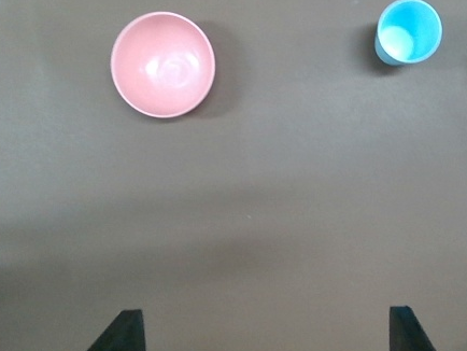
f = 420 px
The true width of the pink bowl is thirteen centimetres.
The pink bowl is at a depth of fifty-seven centimetres.
